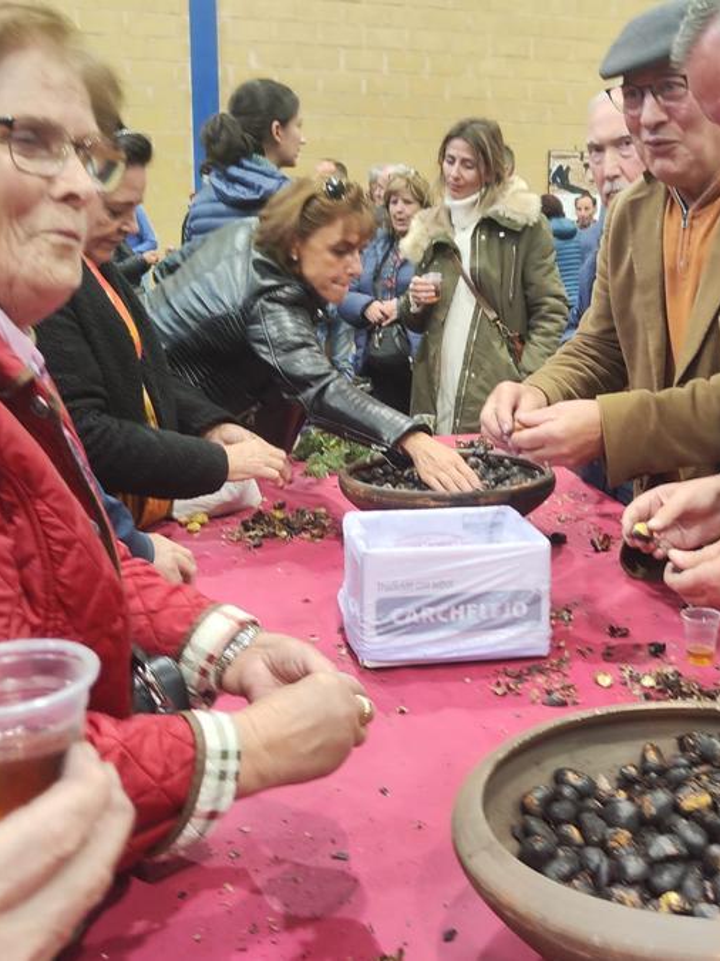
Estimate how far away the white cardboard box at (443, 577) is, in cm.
188.5
